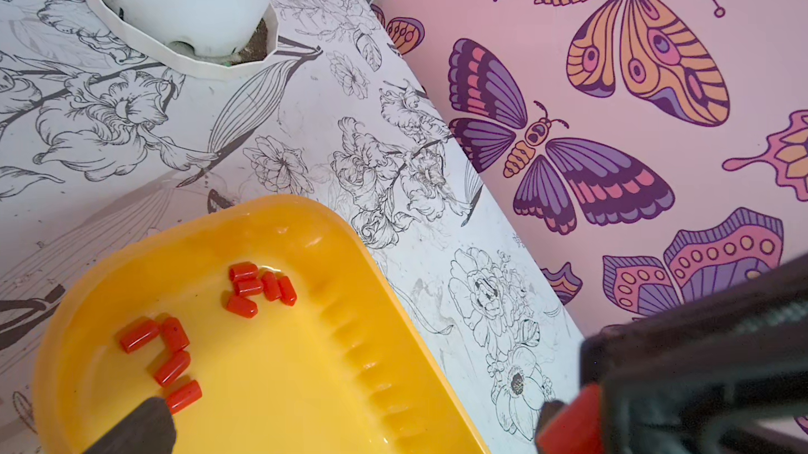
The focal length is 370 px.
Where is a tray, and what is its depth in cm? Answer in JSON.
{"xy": [303, 430], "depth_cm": 22.6}
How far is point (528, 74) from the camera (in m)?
0.499
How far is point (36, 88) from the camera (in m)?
0.228
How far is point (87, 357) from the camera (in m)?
0.177
